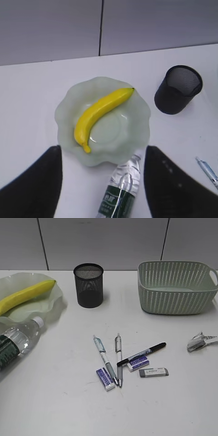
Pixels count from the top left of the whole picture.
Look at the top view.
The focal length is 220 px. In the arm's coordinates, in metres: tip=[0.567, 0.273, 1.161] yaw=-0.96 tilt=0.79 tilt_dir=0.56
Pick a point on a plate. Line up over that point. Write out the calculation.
Plate: at (102, 121)
Spot straight below the gripper: (90, 194)
Error right in the image ≈ 0.027 m
Error up in the image ≈ 0.166 m
Image right, in the arm's axes = (cos(yaw), sin(yaw)) = (cos(-0.96), sin(-0.96)) = (0.574, -0.819)
Image up, in the arm's axes = (-sin(yaw), cos(yaw)) = (0.819, 0.574)
Move = error right × image right + error up × image up = 0.027 × (0.574, -0.819) + 0.166 × (0.819, 0.574) = (0.151, 0.073) m
Target = tip + move = (0.567, 0.273) + (0.151, 0.073) = (0.718, 0.346) m
Length of the move = √(0.151² + 0.073²) = 0.168 m
Lined up before the move (within 0.02 m)? 0.168 ≥ 0.02, so no
